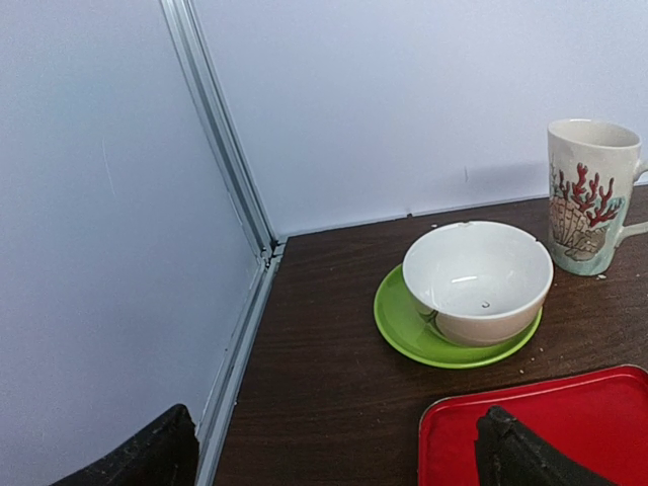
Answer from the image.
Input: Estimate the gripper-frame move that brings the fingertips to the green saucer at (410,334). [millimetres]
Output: 63 to the right, 89 down, 160 forward
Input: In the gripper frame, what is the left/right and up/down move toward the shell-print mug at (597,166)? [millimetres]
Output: 213 to the right, 63 up
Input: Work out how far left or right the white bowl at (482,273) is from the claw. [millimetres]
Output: 132 to the right
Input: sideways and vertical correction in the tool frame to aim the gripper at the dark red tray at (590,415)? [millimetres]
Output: 180 to the right, 89 down
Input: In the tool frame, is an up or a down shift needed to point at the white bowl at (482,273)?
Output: down
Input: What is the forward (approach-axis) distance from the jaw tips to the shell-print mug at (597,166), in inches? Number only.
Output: 6.4
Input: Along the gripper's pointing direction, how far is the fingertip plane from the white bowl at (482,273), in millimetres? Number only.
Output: 192
